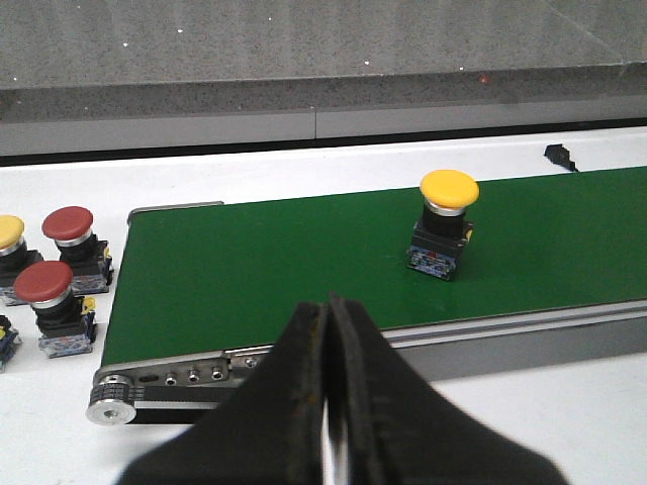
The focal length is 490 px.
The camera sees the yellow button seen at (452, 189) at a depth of 328 mm.
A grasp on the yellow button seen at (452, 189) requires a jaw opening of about 38 mm.
